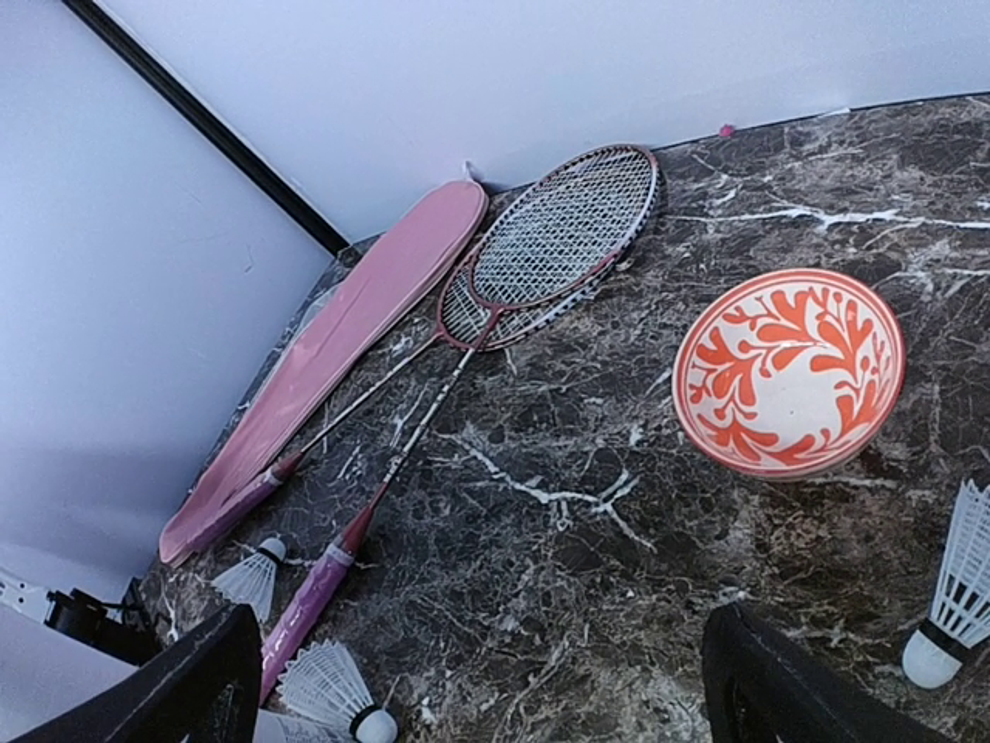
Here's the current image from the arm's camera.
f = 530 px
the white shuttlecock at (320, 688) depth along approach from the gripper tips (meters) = 0.143
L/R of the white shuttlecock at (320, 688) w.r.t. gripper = left
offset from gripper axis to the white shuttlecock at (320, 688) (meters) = 0.122 left; 0.276 down
